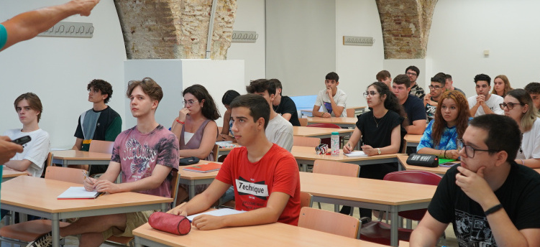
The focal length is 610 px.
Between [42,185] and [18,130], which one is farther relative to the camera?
[18,130]

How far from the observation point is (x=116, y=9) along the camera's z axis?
8.32 metres

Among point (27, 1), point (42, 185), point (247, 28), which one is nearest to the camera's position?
point (42, 185)

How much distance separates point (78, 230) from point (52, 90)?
4.06 m

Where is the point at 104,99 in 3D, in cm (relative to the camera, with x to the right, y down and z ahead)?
(-168, -24, 611)

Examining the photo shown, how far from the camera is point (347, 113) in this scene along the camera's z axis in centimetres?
1026

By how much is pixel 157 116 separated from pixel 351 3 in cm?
601

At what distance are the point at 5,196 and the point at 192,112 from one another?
203 centimetres

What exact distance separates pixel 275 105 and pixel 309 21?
389 centimetres

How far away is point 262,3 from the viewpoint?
10317 mm

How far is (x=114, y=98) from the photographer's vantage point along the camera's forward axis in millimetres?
8356

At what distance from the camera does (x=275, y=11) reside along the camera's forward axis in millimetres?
10563

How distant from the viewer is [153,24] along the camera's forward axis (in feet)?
26.6

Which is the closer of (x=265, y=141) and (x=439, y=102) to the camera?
(x=265, y=141)

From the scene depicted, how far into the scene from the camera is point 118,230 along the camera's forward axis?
3997 millimetres

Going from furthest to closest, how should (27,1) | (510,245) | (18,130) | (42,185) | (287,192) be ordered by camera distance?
(27,1)
(18,130)
(42,185)
(287,192)
(510,245)

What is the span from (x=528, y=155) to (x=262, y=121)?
2745mm

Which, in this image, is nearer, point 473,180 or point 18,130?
point 473,180

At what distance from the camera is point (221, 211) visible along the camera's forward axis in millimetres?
3280

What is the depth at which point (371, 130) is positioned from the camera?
19.5 feet

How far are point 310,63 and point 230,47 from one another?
2279mm

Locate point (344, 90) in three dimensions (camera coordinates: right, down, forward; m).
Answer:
(1.52, -0.67, 12.47)

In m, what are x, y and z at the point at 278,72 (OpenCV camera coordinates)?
(0.15, -0.91, 10.71)
